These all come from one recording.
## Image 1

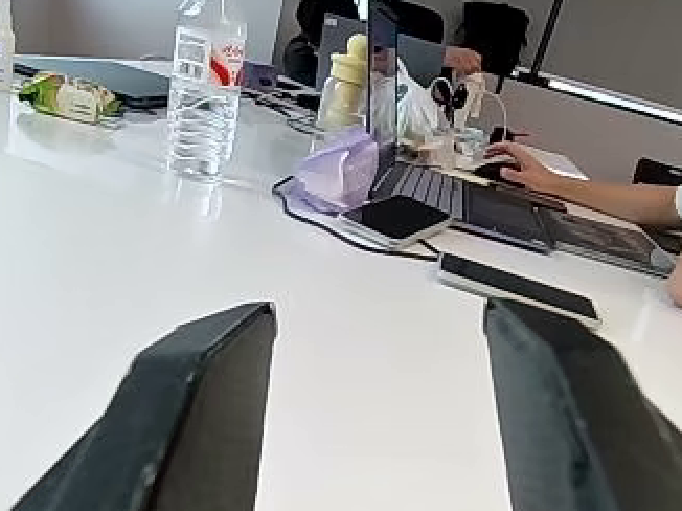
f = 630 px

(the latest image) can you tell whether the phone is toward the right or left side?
right
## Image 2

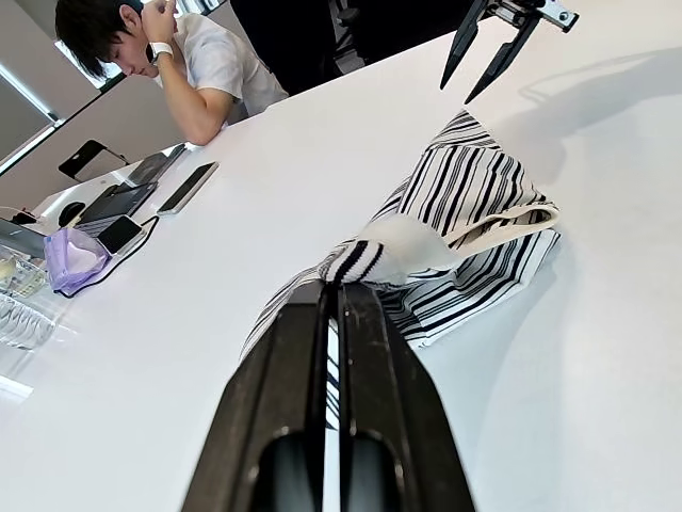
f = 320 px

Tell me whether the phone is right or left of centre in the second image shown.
left
